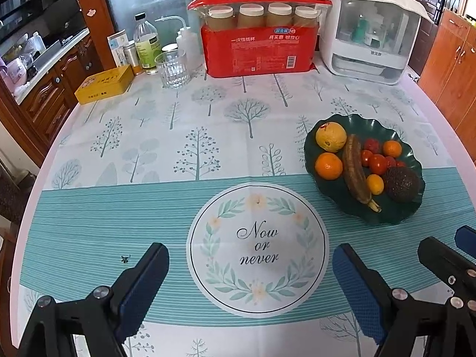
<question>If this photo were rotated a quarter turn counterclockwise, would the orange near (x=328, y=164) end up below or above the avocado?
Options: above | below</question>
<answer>below</answer>
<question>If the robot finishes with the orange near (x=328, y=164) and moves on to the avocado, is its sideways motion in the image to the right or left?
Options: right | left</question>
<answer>right</answer>
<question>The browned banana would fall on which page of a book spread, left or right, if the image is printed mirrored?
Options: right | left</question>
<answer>left</answer>
